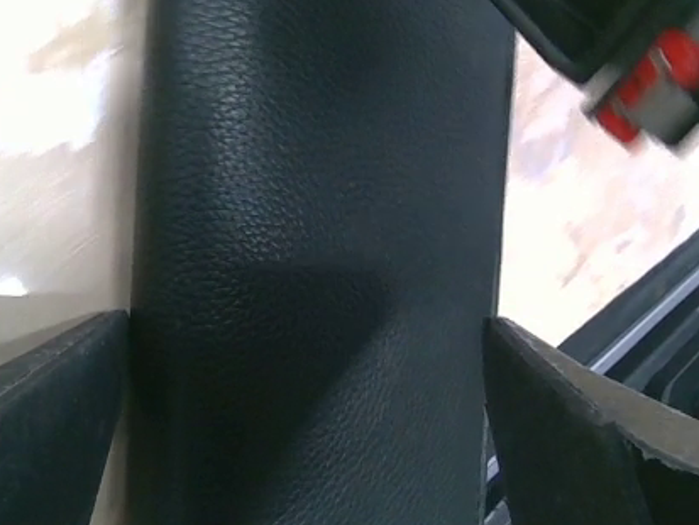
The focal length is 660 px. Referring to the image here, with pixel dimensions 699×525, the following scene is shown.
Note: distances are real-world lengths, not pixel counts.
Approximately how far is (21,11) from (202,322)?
73 mm

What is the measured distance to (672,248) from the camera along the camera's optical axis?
1.105 ft

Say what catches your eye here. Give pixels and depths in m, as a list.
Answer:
- case [310, 209]: 0.156 m

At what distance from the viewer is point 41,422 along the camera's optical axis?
0.107 meters

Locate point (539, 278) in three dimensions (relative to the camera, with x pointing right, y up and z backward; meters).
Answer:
(0.074, -0.006, -0.260)

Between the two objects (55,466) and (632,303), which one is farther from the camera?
(632,303)

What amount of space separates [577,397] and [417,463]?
9.3cm

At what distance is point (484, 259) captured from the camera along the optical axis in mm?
195

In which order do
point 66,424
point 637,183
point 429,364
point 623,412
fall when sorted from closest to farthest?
point 623,412 < point 66,424 < point 429,364 < point 637,183

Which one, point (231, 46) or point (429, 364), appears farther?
point (429, 364)

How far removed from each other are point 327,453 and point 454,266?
0.203 ft

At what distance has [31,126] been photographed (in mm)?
132

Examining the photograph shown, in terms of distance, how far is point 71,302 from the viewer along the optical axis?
5.62 inches

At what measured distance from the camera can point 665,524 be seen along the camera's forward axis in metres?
0.071

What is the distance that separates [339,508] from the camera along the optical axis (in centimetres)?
16.9

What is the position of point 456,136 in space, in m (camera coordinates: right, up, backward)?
(0.030, 0.035, -0.183)

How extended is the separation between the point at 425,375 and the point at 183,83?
100 millimetres

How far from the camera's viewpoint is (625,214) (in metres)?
0.299
